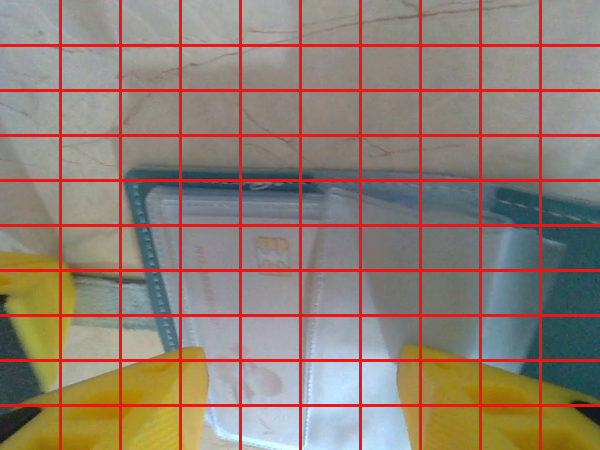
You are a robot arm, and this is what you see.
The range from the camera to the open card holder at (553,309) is 9 centimetres.
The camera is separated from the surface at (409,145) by 9 centimetres.
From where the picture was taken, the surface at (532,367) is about 10 centimetres away.
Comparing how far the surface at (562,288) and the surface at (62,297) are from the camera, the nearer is the surface at (562,288).
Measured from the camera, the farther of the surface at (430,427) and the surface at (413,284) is the surface at (413,284).
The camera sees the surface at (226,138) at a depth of 10 centimetres.
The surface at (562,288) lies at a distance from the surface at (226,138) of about 9 centimetres.
